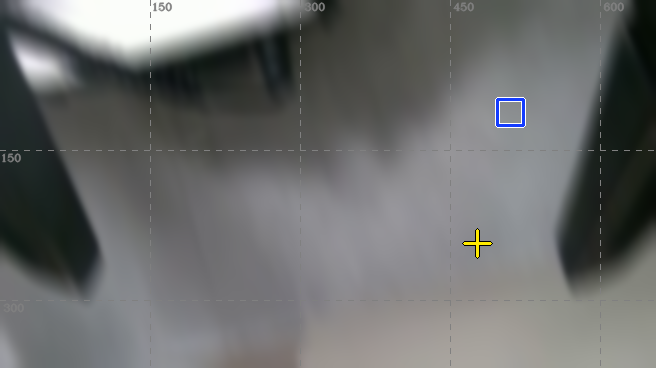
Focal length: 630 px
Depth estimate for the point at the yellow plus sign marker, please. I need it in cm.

Roughly 71.1 cm.

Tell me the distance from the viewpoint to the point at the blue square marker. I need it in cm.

Maybe 70.2 cm.

